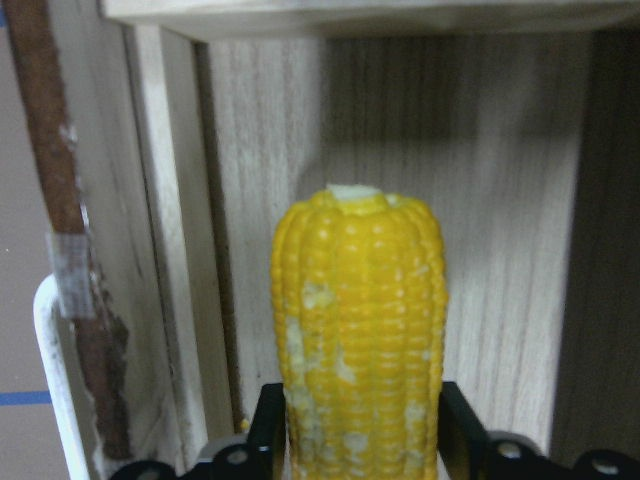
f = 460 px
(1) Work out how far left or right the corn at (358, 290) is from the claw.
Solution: The TCP must translate sideways to align with the corn, by 0.1 inches to the left.
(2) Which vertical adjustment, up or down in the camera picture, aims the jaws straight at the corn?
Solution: For the fingers to point right at the corn, the wrist-cam view says move up.
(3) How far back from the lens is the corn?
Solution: The corn sits 4.7 inches from the camera.
